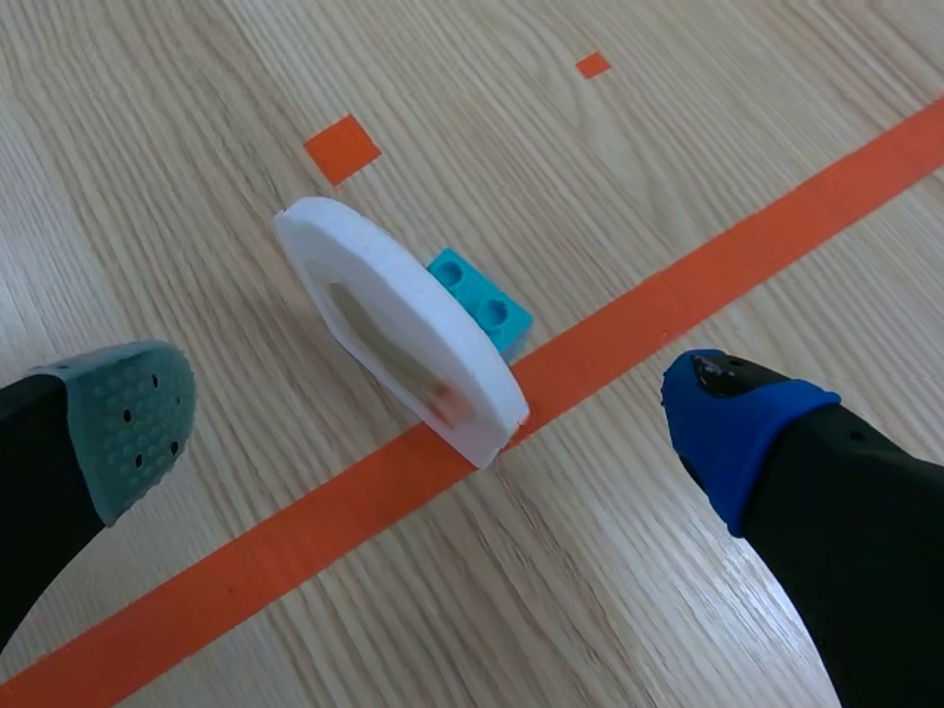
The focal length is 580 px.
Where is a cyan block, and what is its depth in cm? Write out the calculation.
Pixel: (499, 316)
Opposite edges: (444, 251), (522, 343)
Size in the image = sqrt((522 - 444)^2 + (343 - 251)^2) = 121 px
Physical size: about 3.2 cm
Depth = focal length * physical size / size in the image = 580 * 3.2 / 121 = 15.3 cm
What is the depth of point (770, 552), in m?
0.089
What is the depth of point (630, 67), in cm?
19.7
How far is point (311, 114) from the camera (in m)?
0.193
